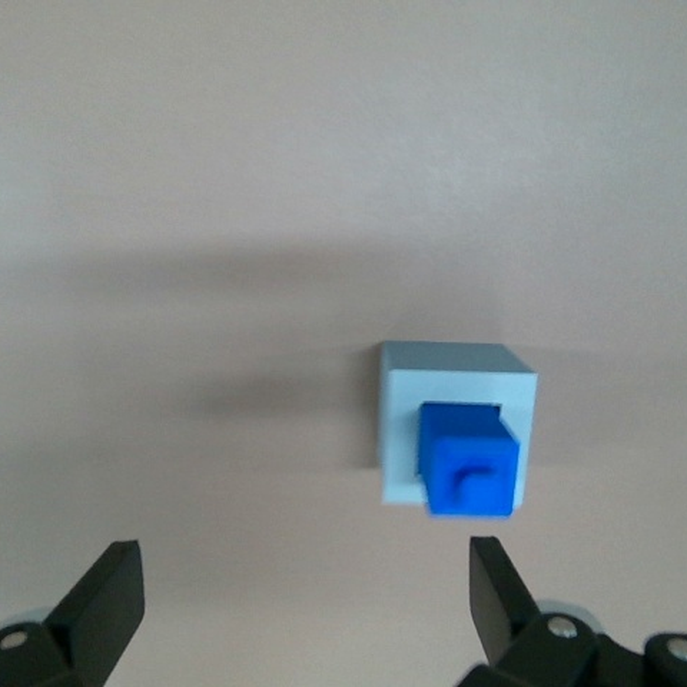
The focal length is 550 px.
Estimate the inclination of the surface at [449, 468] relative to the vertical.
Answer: 87°
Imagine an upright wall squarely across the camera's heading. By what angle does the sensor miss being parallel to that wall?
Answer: 77°
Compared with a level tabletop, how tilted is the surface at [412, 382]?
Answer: 1°
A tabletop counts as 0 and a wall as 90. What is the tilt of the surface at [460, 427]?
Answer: 88°
